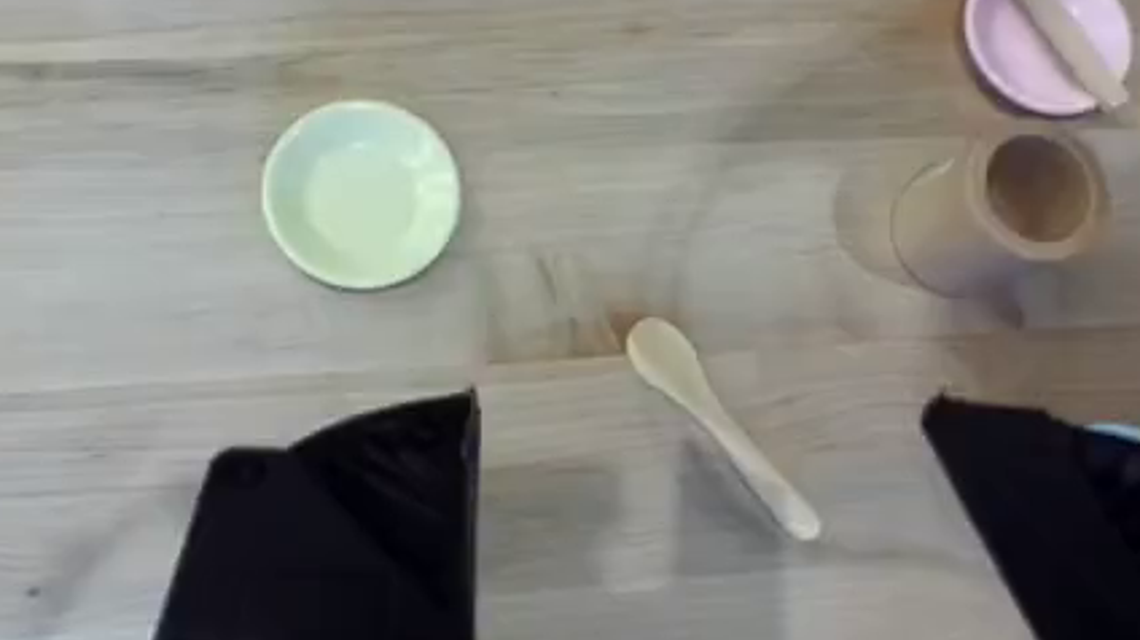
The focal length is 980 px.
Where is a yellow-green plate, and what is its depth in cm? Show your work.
Position in the image: (358, 194)
Opposite edges: (262, 194), (461, 194)
Size in pixels = 461 - 262 = 199 px
Real size: about 8.0 cm
Distance = focal length * real size / size in pixels = 980 * 8.0 / 199 = 39.4 cm
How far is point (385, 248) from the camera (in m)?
0.40
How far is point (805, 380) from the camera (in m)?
0.41
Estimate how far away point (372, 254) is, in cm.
39.9
